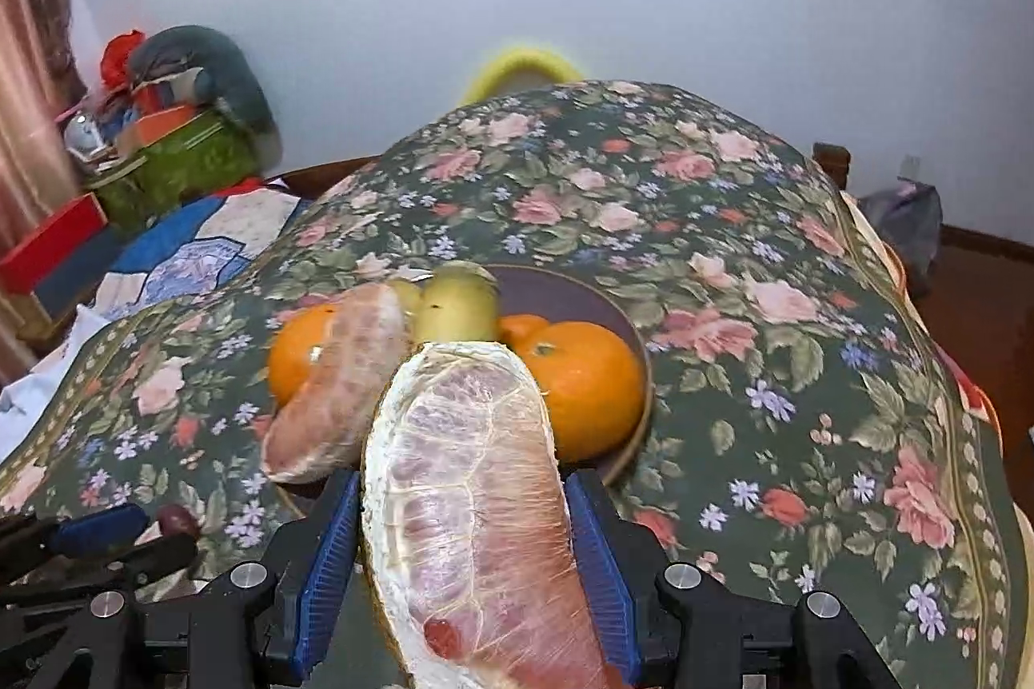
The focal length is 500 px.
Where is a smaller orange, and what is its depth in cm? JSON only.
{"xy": [290, 360], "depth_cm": 22.5}
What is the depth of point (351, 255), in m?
0.405
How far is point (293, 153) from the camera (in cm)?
159.0
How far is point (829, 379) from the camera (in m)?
0.214
